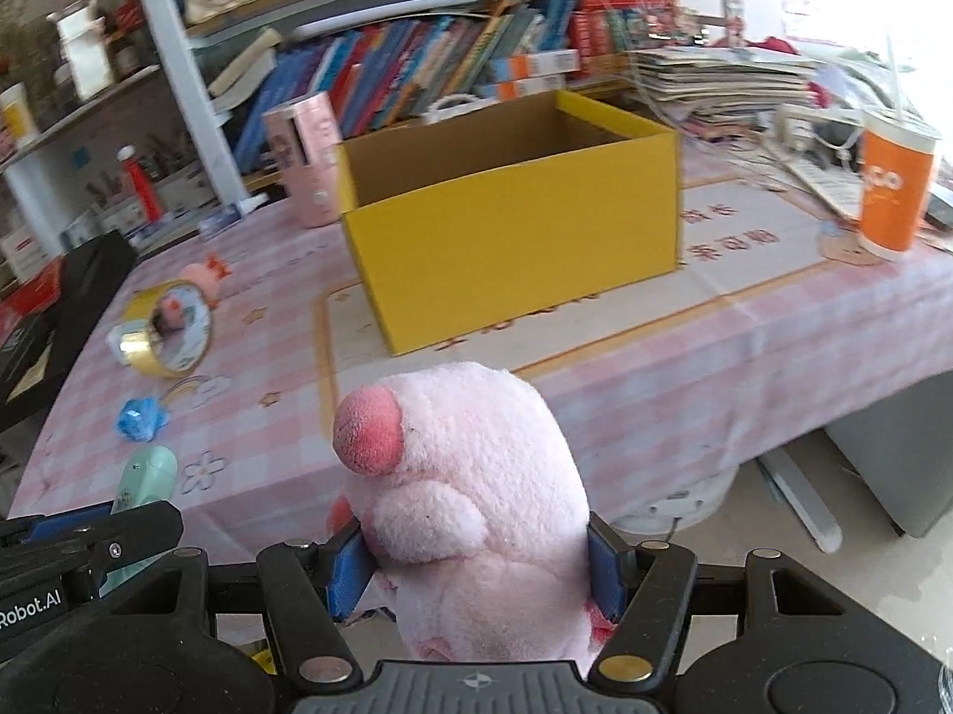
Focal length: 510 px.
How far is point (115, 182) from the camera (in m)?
0.79
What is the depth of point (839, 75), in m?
0.54
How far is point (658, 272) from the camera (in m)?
0.39
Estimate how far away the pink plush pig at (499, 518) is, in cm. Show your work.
Real span ≈ 5.3 cm
Endpoints: (362, 524), (589, 515)
Span in pixels = √((589 − 362)² + (524 − 515)²) = 227 px
Depth = focal length × real span / span in pixels = 510 × 5.3 / 227 = 11.9 cm
